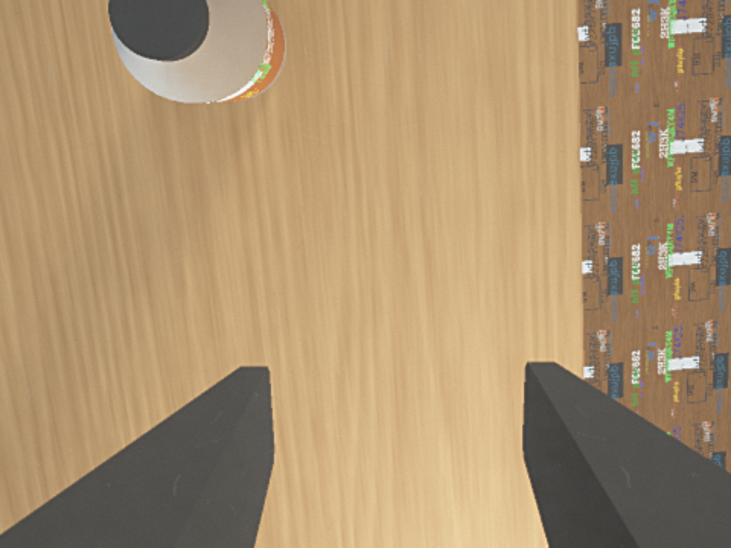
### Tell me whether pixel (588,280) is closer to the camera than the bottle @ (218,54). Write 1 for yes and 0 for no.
0

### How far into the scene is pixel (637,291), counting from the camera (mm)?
1422 mm

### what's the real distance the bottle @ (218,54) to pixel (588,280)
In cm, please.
123.1 cm

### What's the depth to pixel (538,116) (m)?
0.425 m

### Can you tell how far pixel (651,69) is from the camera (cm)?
132.9 cm

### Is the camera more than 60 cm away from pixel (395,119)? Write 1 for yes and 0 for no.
0

